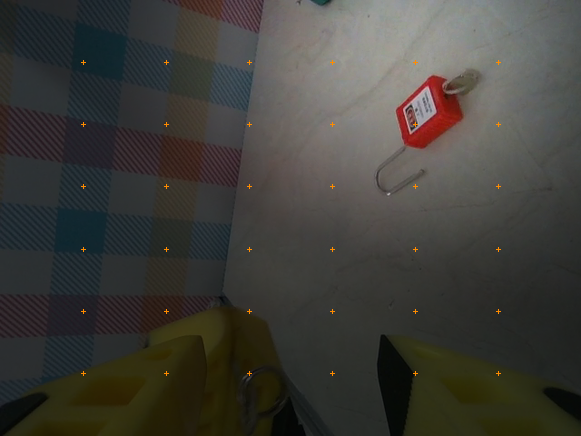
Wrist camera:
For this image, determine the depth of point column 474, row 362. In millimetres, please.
73
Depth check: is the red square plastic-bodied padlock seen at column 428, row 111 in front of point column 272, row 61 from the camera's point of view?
Yes
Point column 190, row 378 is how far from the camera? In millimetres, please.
81
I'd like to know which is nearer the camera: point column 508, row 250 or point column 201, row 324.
point column 201, row 324
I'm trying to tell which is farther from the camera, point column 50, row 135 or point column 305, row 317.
point column 50, row 135
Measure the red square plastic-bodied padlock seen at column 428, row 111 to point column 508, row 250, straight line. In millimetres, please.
120
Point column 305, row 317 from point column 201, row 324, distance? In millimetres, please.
347
